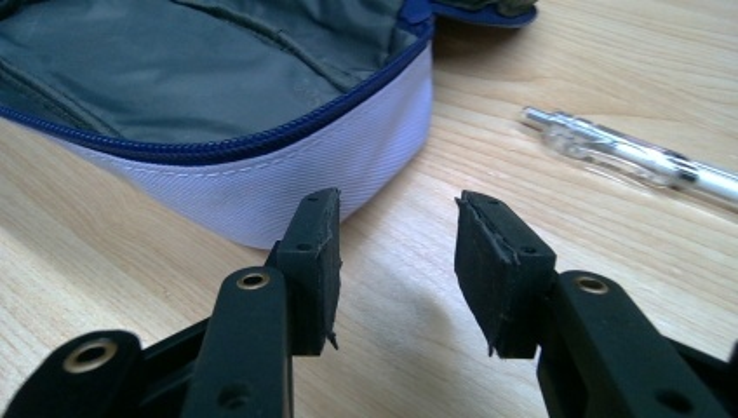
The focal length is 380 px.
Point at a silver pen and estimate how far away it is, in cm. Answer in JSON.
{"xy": [585, 141], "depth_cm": 14.8}
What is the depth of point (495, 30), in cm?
20.1
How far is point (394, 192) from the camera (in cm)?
14.5
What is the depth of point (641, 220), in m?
0.138
